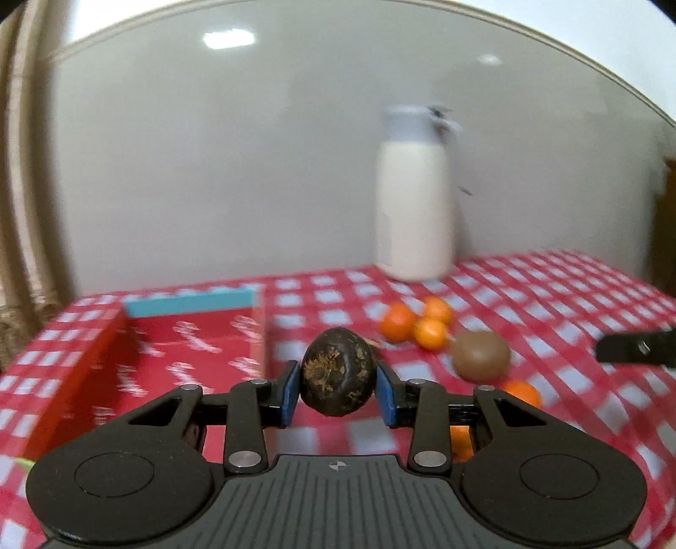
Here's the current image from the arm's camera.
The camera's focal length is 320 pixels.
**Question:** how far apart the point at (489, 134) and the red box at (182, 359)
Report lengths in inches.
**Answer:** 25.8 in

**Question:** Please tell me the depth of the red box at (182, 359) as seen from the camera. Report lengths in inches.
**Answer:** 11.9 in

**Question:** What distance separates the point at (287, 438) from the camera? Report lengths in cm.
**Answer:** 21.7 cm

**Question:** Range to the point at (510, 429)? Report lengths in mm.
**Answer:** 67 mm

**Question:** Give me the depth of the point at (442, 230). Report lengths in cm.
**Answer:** 45.0 cm

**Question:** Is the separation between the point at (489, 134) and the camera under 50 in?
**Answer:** yes

